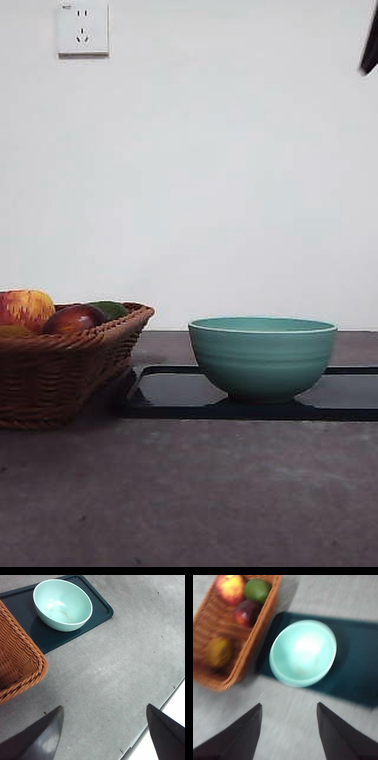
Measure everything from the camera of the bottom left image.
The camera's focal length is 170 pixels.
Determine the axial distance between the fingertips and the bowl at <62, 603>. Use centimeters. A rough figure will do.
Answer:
35 cm
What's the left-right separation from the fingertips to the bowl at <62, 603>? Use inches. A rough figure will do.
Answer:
left 4 in
